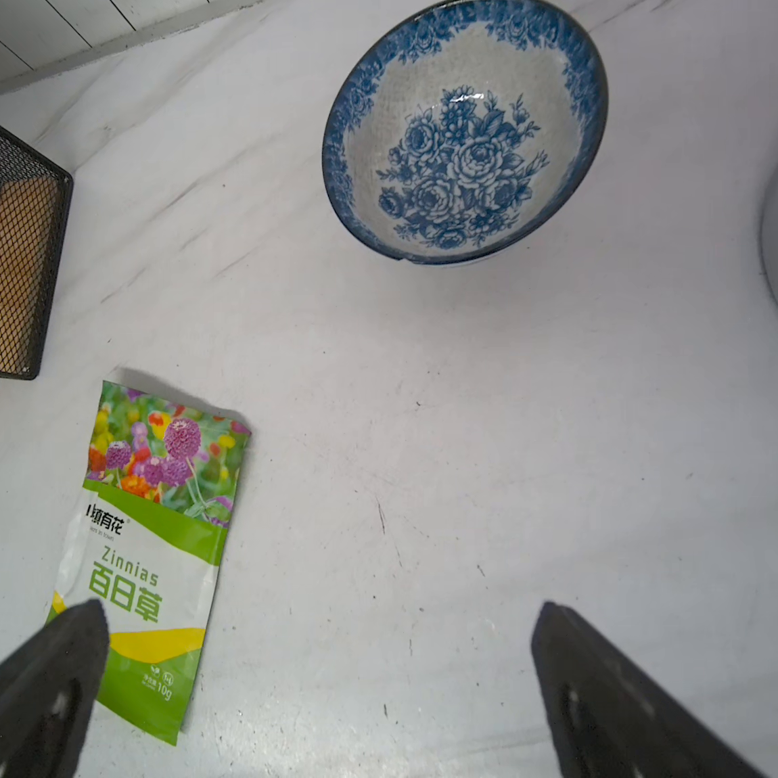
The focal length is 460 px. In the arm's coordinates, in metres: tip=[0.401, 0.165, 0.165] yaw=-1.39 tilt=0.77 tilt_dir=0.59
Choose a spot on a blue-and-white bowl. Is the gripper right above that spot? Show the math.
Blue-and-white bowl: pixel (469, 108)
Spot straight below the gripper: (432, 548)
Gap right in the image ~ 0.033 m
Gap up in the image ~ 0.208 m
Image right, in the arm's axes = (cos(yaw), sin(yaw)) = (cos(-1.39), sin(-1.39)) = (0.180, -0.984)
Image up, in the arm's axes = (-sin(yaw), cos(yaw)) = (0.984, 0.180)
Move = gap right * image right + gap up * image up = 0.033 * (0.180, -0.984) + 0.208 * (0.984, 0.180) = (0.211, 0.005) m
New position = tip + move = (0.401, 0.165) + (0.211, 0.005) = (0.612, 0.170) m
Length of the move = sqrt(0.211**2 + 0.005**2) = 0.211 m
Lined up (within 0.02 m)? 0.211 >= 0.02, so no
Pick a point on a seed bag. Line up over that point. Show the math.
Seed bag: pixel (153, 511)
Spot straight below the gripper: (432, 548)
Gap right in the image ~ -0.172 m
Gap up in the image ~ 0.013 m
Image right, in the arm's axes = (cos(yaw), sin(yaw)) = (cos(-1.39), sin(-1.39)) = (0.180, -0.984)
Image up, in the arm's axes = (-sin(yaw), cos(yaw)) = (0.984, 0.180)
Move = gap right * image right + gap up * image up = -0.172 * (0.180, -0.984) + 0.013 * (0.984, 0.180) = (-0.018, 0.172) m
New position = tip + move = (0.401, 0.165) + (-0.018, 0.172) = (0.383, 0.337) m
Length of the move = sqrt((-0.018)**2 + 0.172**2) = 0.173 m
Lined up before the move (within 0.02 m)? 0.173 >= 0.02, so no
